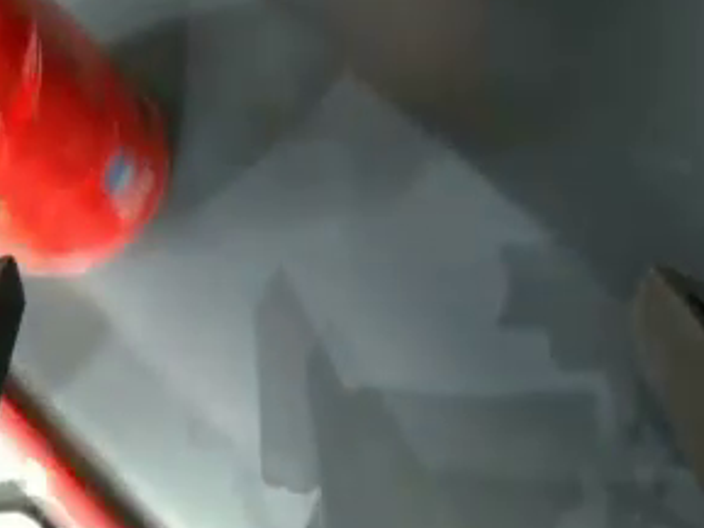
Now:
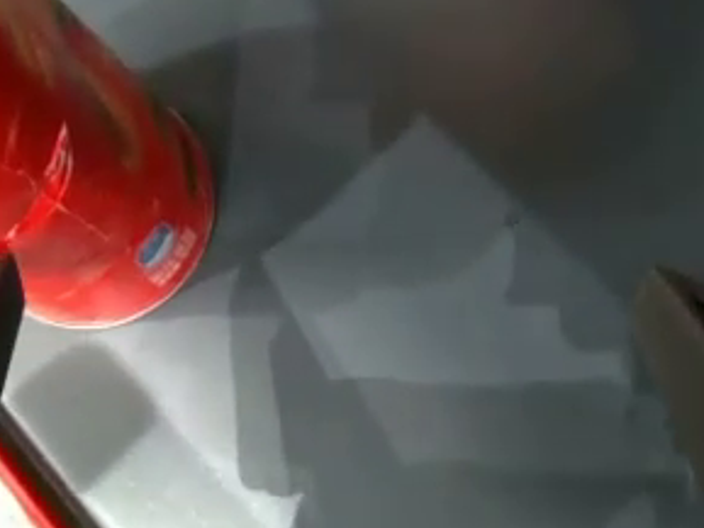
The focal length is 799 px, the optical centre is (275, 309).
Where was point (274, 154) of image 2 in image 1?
[222, 114]
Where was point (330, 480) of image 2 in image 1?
[285, 394]
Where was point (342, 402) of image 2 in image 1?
[293, 325]
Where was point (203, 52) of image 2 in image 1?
[155, 30]
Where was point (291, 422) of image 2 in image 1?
[248, 345]
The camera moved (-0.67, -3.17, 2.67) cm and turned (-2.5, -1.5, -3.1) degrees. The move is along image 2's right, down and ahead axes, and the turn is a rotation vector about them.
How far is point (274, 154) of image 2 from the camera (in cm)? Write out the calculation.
Match in image 1: (222, 114)
Lens distortion: small
Without the rotation = (222, 114) rotated by (2.5, 1.5, 3.1) degrees = (254, 75)
Shift in y = 75 - 154 = -79 px
Pixels from centre = 75 - 309 = -234 px
Depth = (focal length * move down - pixels from centre * move ahead) / shift = (799 * (-3.17) - (-234) * 2.67) / (-79) = (-2532.83 - (-624.78)) / (-79) = -1908.05 / (-79) = 24.2 cm
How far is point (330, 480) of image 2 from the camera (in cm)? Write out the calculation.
Match in image 1: (285, 394)
Lens distortion: small
Without the rotation = (285, 394) rotated by (2.5, 1.5, 3.1) degrees = (302, 360)
Shift in y = 360 - 480 = -120 px
Pixels from centre = 360 - 309 = 51 px
Depth = (focal length * move down - pixels from centre * move ahead) / shift = (799 * (-3.17) - 51 * 2.67) / (-120) = (-2532.83 - 136.17) / (-120) = -2669 / (-120) = 22.2 cm
